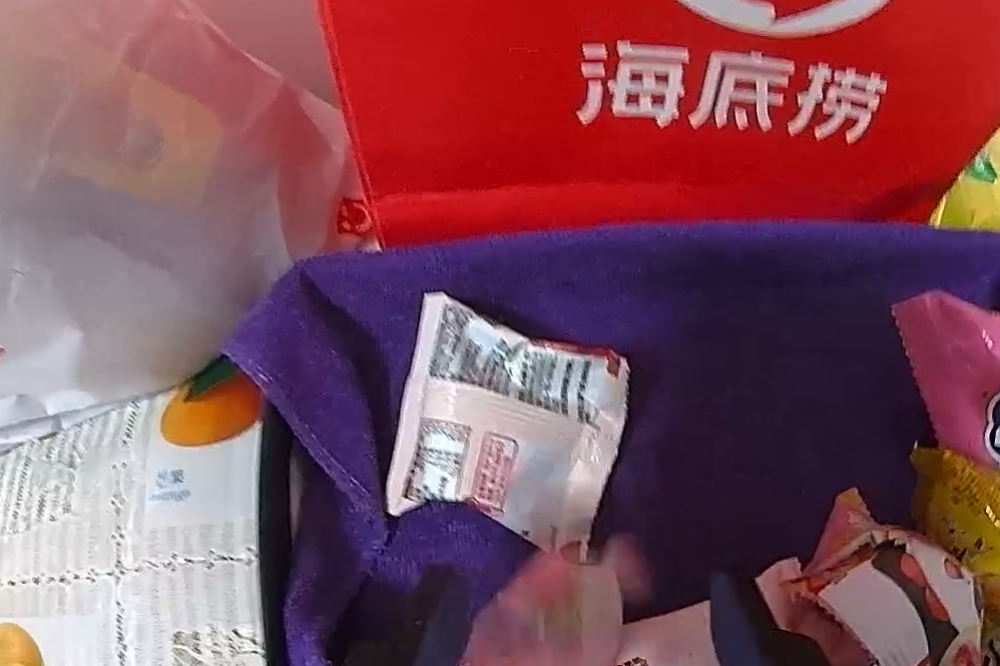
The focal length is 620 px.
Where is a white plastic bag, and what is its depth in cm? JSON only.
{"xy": [133, 150], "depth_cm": 11.8}
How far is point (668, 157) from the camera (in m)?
0.178
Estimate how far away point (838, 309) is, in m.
0.229
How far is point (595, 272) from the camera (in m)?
0.201
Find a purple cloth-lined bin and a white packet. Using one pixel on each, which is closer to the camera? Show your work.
Purple cloth-lined bin: pixel (774, 390), depth ≈ 21.3 cm
White packet: pixel (511, 426), depth ≈ 17.1 cm
Compare the depths: 17.1 < 21.3
Closer: white packet
